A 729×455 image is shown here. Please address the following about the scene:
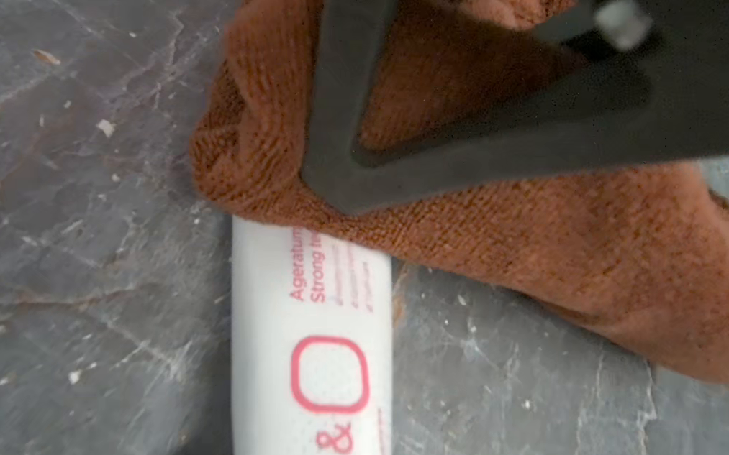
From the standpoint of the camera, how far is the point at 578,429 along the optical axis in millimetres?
142

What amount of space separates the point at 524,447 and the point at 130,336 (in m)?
0.102

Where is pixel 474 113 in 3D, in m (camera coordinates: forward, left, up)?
(0.086, -0.018, 0.018)

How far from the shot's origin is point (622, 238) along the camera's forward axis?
105 mm

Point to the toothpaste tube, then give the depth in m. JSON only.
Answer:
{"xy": [309, 379], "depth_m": 0.089}

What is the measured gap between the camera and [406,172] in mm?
89

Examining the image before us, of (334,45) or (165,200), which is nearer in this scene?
(334,45)

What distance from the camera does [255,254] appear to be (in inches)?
4.13

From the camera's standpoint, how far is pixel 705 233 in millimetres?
109

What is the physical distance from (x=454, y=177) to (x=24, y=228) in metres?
0.092

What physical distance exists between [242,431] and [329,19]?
6.9 cm

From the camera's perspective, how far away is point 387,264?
0.381ft

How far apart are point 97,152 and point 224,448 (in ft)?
0.240

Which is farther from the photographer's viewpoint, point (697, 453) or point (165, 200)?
point (697, 453)

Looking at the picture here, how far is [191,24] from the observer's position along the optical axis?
14.4 cm

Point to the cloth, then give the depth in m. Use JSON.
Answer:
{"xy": [548, 258], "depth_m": 0.110}

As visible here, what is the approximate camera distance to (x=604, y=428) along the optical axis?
14.6 cm

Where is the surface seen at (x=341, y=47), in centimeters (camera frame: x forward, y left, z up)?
(7.6, 0.4, 2.6)
